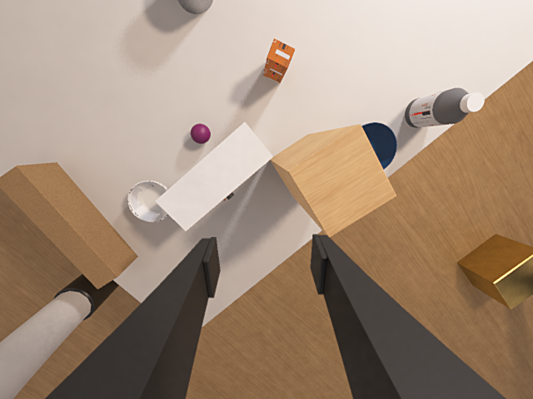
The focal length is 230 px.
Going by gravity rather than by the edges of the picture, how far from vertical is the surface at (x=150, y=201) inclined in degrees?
Approximately 89°
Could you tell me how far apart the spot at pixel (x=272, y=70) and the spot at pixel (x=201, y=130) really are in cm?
Approximately 17 cm
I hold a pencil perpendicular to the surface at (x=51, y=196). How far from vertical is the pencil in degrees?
Approximately 89°
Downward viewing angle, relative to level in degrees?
Approximately 76°
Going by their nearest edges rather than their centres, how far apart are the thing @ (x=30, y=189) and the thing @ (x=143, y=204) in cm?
Approximately 8 cm
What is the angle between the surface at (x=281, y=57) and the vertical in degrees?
Approximately 90°
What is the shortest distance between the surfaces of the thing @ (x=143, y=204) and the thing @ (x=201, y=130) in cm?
Approximately 11 cm
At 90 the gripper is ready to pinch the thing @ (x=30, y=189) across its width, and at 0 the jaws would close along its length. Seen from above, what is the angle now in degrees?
Approximately 59°
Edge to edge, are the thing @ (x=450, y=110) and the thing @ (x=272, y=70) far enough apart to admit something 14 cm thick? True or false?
True
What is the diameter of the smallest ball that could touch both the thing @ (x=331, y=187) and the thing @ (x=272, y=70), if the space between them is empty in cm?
Approximately 12 cm
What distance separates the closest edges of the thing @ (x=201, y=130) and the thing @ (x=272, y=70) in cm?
Approximately 15 cm
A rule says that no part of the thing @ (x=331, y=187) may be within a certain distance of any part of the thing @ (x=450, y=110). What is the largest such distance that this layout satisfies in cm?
Approximately 20 cm
